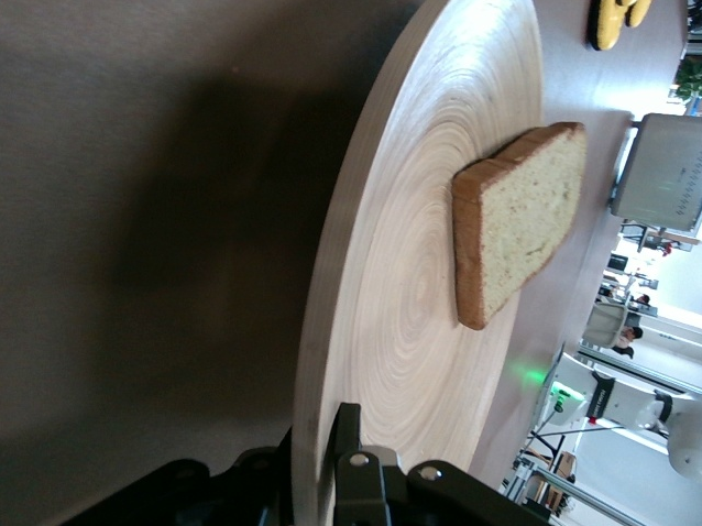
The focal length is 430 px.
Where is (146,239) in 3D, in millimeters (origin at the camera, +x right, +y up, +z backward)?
(-61, 7, -127)

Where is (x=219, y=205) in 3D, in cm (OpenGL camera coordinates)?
(-4.4, 2.0, -14.4)

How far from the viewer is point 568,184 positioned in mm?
326

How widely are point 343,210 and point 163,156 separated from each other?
0.186 ft

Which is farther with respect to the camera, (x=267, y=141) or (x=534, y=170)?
(x=534, y=170)

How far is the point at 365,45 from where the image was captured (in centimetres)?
17.8

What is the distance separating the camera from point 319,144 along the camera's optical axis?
6.83 inches

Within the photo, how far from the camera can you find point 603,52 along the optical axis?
1.696 feet

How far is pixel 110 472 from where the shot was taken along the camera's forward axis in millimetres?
140

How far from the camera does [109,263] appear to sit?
121mm

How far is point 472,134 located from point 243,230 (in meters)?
0.143

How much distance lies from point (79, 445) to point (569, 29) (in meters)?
0.467

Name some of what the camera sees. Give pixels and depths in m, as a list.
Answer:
- bread [515, 219]: 0.269 m

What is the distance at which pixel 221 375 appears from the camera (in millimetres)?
168

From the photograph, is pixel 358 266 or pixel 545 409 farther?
pixel 545 409

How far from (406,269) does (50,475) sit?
16.1cm

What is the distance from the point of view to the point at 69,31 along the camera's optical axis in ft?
0.320

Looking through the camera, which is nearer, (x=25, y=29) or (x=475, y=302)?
(x=25, y=29)
